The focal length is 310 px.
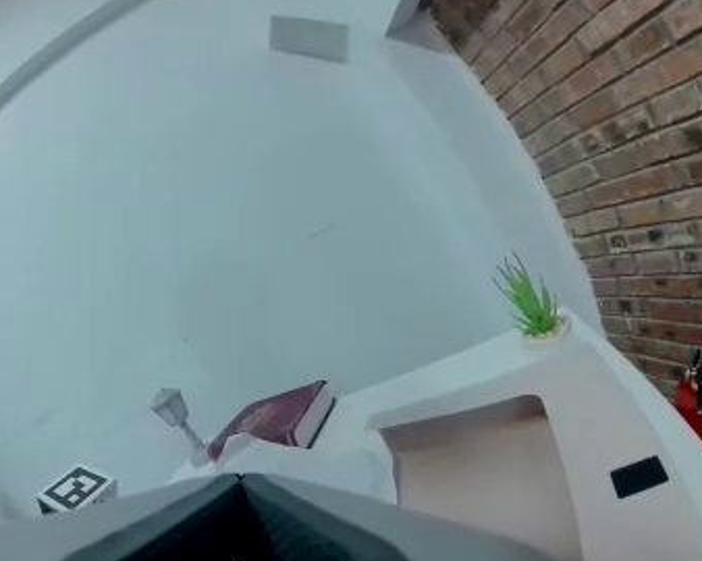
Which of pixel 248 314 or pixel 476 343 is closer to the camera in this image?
pixel 248 314

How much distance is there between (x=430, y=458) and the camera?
0.315m

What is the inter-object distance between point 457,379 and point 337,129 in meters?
0.723

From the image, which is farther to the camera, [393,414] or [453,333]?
[453,333]

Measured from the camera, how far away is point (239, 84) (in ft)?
2.640

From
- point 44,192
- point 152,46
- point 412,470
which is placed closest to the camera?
point 412,470

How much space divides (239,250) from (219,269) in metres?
0.074

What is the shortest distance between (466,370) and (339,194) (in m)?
0.572

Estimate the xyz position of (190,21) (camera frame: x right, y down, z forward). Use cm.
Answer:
(-44.6, -85.8, 77.7)

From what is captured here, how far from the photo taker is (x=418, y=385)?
0.479 meters

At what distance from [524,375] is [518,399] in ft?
0.096

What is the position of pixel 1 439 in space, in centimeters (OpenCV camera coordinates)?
(-109.9, 52.2, 52.6)

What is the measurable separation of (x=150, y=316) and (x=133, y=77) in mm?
744

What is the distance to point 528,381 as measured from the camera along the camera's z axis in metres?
0.273

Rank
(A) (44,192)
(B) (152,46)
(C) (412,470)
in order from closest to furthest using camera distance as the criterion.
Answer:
(C) (412,470) < (A) (44,192) < (B) (152,46)

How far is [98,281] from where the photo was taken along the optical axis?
66.8cm

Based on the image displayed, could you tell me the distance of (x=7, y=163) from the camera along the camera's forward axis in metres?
0.588

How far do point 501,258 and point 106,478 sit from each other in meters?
0.933

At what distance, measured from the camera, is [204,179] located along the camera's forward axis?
0.763 meters

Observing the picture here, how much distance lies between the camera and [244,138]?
0.798 meters

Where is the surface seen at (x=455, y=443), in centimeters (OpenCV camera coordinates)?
(11.7, 16.5, 31.4)

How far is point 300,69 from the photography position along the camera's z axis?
85.4 centimetres

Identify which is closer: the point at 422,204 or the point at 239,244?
the point at 239,244
